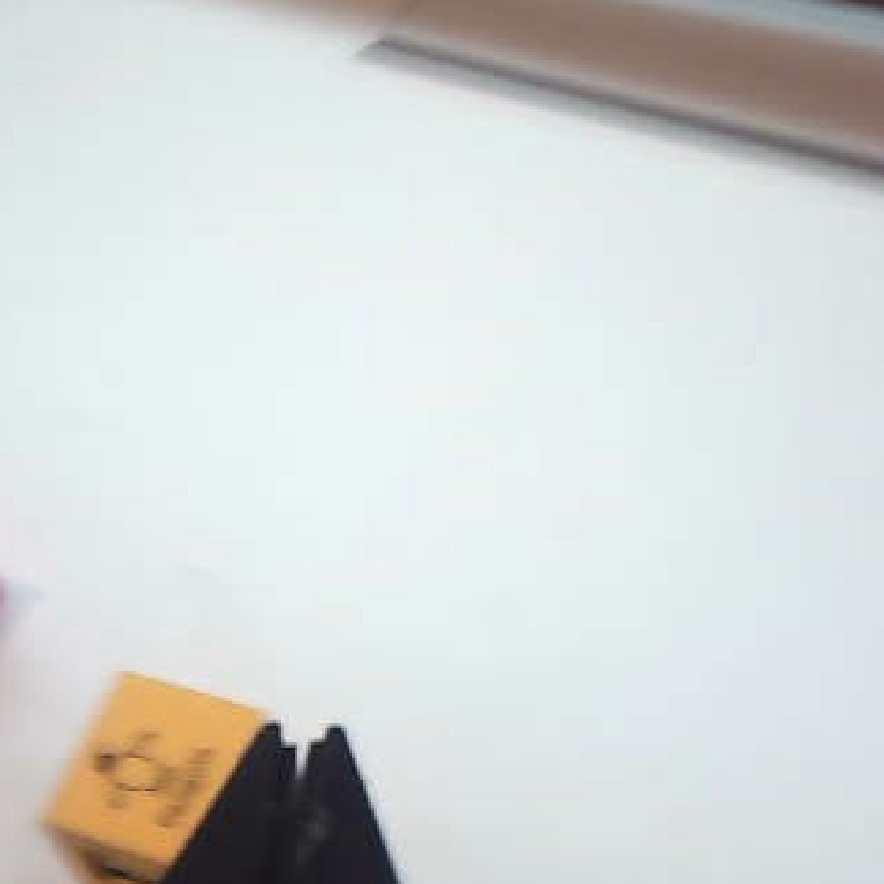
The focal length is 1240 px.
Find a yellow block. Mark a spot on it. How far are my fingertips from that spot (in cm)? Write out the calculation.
Where the fingertips would meet: at (306, 779), depth ≈ 9.6 cm
Yellow block: at (154, 762), depth ≈ 36.9 cm
Ahead = object depth − fingertip depth = 36.9 − 9.6 = 27.3 cm
Right of the fingertips ≈ -7.0 cm
Down from the fingertips ≈ 10.1 cm
Straight-line distance = √(ahead² + right² + down²) = √(27.3² + (-7.0)² + 10.1²) = 29.9 cm
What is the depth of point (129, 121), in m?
0.737
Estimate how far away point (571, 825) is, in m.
0.398
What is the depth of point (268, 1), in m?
0.846
